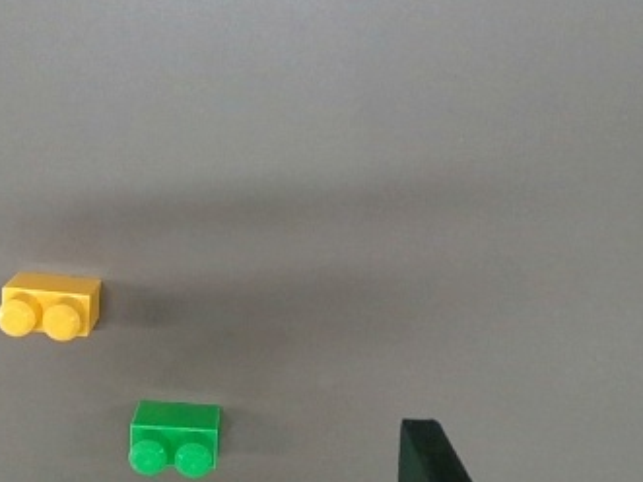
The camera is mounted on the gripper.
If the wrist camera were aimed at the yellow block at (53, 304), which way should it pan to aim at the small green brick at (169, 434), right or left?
right
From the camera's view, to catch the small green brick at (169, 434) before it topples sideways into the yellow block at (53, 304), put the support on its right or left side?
left
